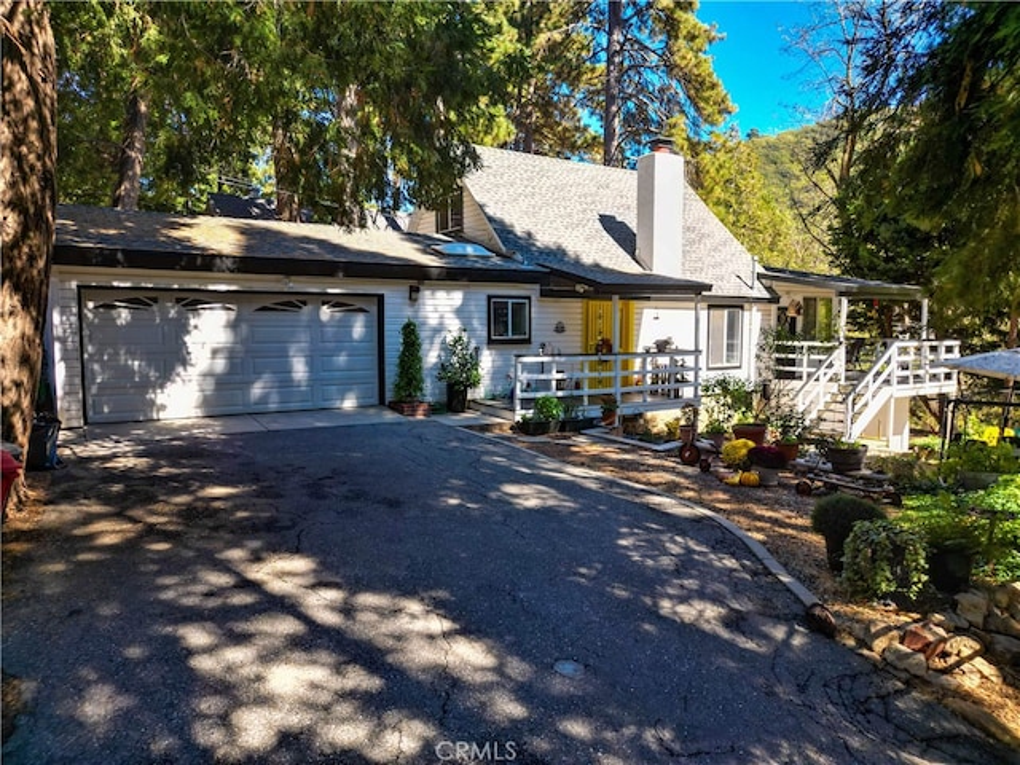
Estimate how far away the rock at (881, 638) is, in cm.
441.0
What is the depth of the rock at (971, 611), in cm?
484.0
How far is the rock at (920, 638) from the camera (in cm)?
436.7
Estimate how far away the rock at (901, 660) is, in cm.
421.9
